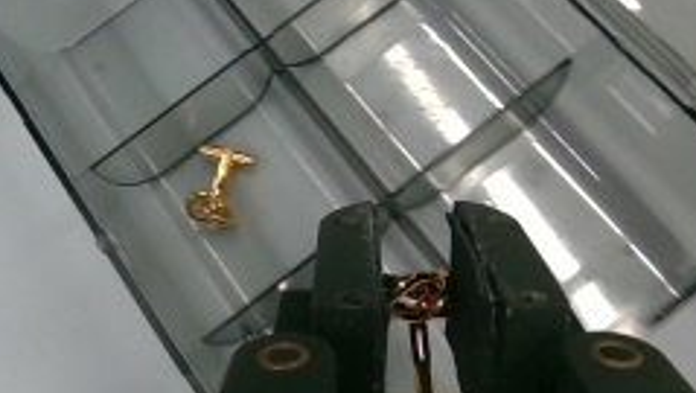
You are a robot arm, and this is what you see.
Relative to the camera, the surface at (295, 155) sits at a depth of 7.6 inches.
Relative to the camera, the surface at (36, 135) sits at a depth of 6.3 inches.
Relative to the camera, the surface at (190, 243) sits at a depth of 7.5 inches.
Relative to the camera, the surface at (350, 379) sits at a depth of 3.0 inches.
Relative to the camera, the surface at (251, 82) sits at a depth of 7.5 inches.
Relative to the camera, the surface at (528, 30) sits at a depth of 7.5 inches.
